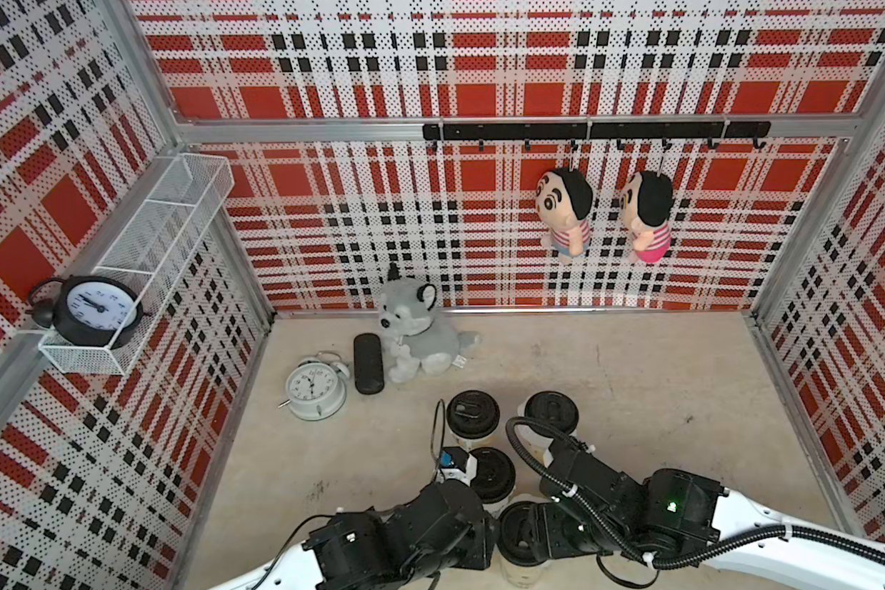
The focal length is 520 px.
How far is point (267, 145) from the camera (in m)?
0.953
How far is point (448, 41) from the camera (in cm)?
82.2
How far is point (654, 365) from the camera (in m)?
1.140
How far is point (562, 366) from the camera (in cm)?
113.9
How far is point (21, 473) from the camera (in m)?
0.628
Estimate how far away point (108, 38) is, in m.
0.778
